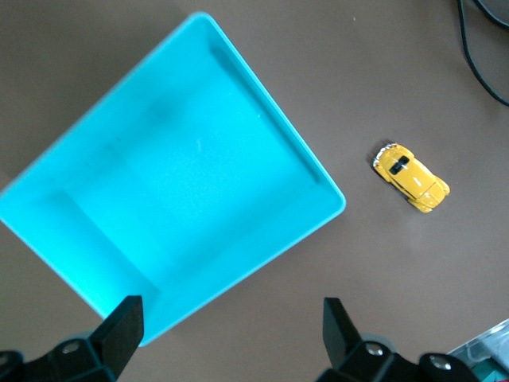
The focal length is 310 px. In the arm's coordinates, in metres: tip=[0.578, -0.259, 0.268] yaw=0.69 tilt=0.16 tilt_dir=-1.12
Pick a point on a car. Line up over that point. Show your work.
Car: at (413, 177)
Spot straight below the gripper: (253, 183)
Gap right in the image ≈ 0.200 m
Gap up in the image ≈ 0.015 m
Image right, in the arm's axes = (cos(yaw), sin(yaw)) = (cos(0.69), sin(0.69)) = (0.771, 0.637)
Image up, in the arm's axes = (-sin(yaw), cos(yaw)) = (-0.637, 0.771)
Move = gap right * image right + gap up * image up = 0.200 * (0.771, 0.637) + 0.015 * (-0.637, 0.771) = (0.145, 0.139) m
Goal = tip + move = (0.578, -0.259) + (0.145, 0.139) = (0.723, -0.120) m
Length of the move = sqrt(0.145^2 + 0.139^2) = 0.201 m
Lined up before the move (within 0.02 m)? 0.201 >= 0.02, so no
